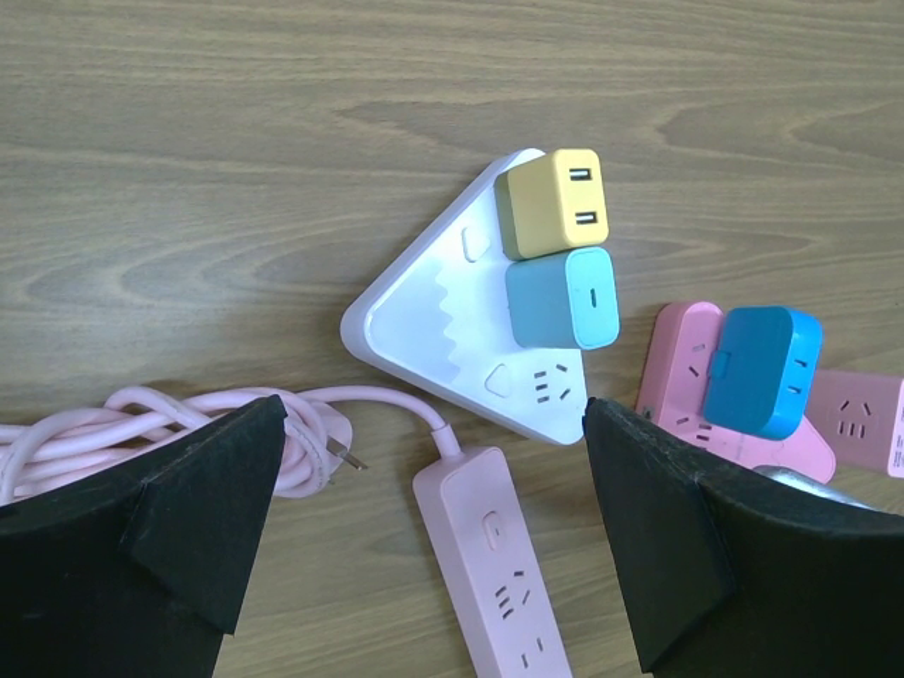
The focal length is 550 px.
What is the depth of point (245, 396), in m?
0.23
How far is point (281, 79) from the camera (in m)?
0.26
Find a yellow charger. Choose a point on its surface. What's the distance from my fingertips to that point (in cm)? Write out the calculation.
Where the fingertips would meet: at (434, 407), depth ≈ 14.9 cm
Yellow charger: at (551, 204), depth ≈ 22.6 cm
Ahead = object depth − fingertip depth = 22.6 − 14.9 = 7.7 cm
Right of the fingertips ≈ 4.5 cm
Down from the fingertips ≈ -7.5 cm
Straight-line distance = √(ahead² + right² + down²) = √(7.7² + 4.5² + (-7.5)²) = 11.7 cm
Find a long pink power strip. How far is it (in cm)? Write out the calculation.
Location: (466, 495)
Edge pixels: (447, 587), (536, 558)
Apparent size = √((536 − 447)² + (587 − 558)²) = 94 px
Physical size ≈ 4.8 cm
Depth = focal length × physical size / apparent size = 550 × 4.8 / 94 = 28.1 cm
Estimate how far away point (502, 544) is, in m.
0.28
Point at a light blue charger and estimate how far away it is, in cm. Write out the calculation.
Location: (562, 304)
Edge pixels: (510, 309), (614, 295)
Apparent size = √((614 − 510)² + (309 − 295)²) = 105 px
Physical size ≈ 4.7 cm
Depth = focal length × physical size / apparent size = 550 × 4.7 / 105 = 24.6 cm
